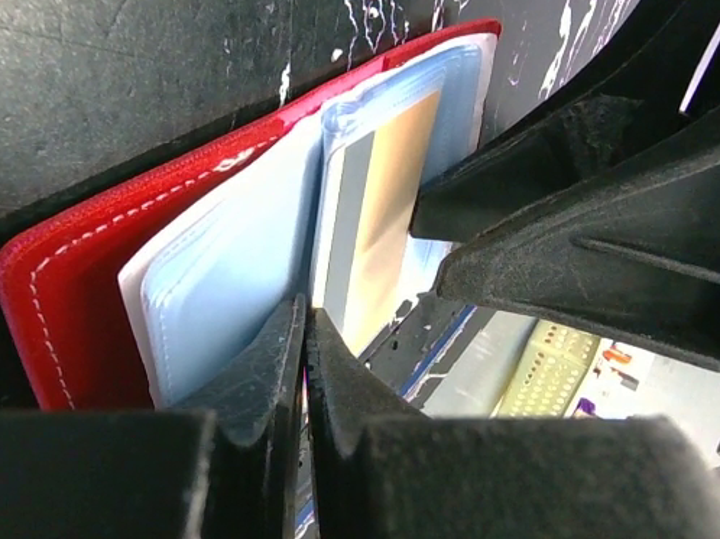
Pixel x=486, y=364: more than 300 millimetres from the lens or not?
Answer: Yes
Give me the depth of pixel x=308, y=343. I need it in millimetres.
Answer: 122 millimetres
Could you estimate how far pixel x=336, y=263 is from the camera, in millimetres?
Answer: 149 millimetres
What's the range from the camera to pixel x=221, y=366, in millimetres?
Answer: 118 millimetres
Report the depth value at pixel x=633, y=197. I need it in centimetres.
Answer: 14.1 centimetres
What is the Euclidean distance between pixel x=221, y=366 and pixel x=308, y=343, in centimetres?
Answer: 1.9 centimetres
